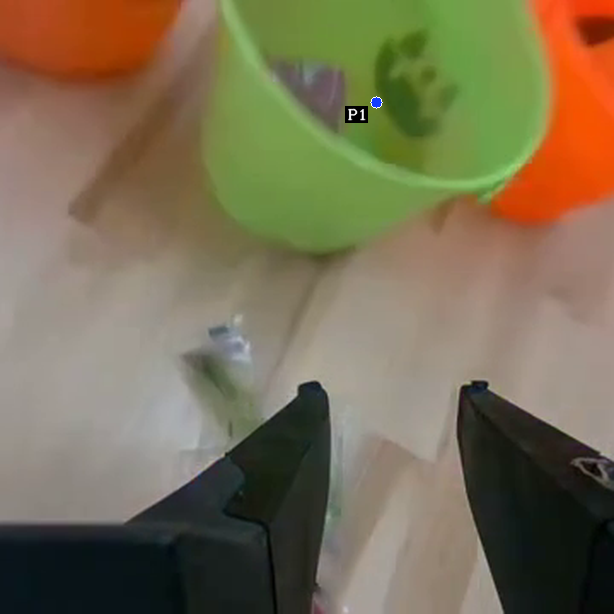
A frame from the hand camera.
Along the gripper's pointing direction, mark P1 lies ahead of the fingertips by 0.246 meters.
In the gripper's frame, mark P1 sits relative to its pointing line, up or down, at 0.060 meters up.
